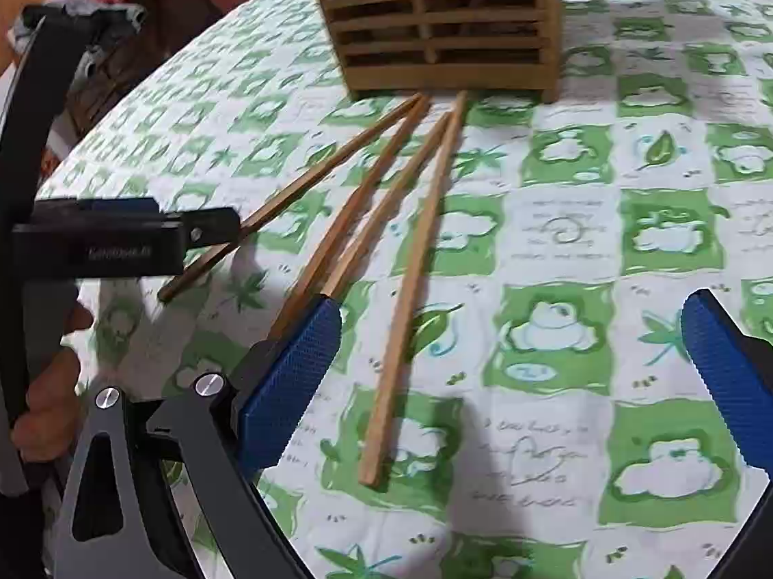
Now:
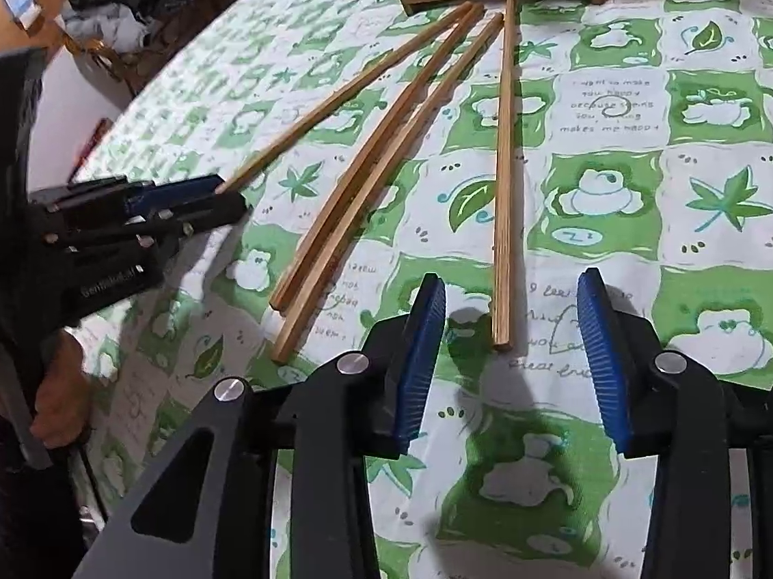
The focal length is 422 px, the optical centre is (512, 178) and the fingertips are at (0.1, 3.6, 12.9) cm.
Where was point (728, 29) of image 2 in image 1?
[682, 139]
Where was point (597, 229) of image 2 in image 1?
[550, 365]
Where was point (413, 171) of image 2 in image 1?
[362, 293]
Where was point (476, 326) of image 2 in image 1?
[435, 460]
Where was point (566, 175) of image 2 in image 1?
[518, 307]
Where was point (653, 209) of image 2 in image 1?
[606, 344]
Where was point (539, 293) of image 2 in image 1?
[494, 427]
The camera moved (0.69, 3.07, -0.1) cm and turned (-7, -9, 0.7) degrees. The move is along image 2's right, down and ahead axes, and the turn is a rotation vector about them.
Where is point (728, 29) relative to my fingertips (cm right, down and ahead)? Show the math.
Same point in image 1: (682, 139)
Lens distortion: too large to triangulate
Estimated depth ≈ 18.5 cm
Right of the camera ≈ 11.1 cm
Down from the camera ≈ -7.6 cm
Offset = (right, down, depth) - fingertips = (11.1, -7.6, 18.5) - (0.1, 3.6, 12.9) = (11.0, -11.2, 5.6) cm
If I closed now, would that point be between the fingertips? no
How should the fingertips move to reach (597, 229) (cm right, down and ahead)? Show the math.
Same point in image 1: (550, 365)
Lens distortion: too large to triangulate
Estimated depth ≈ 13.8 cm
Right of the camera = (x - centre x) · depth / focal length = (597 - 512) · 13.8 / 422 = 2.8 cm
Down from the camera = (y - centre y) · depth / focal length = (229 - 178) · 13.8 / 422 = 1.7 cm
Offset = (right, down, depth) - fingertips = (2.8, 1.7, 13.8) - (0.1, 3.6, 12.9) = (2.7, -1.9, 0.9) cm
If I closed now, would that point be between the fingertips? maybe
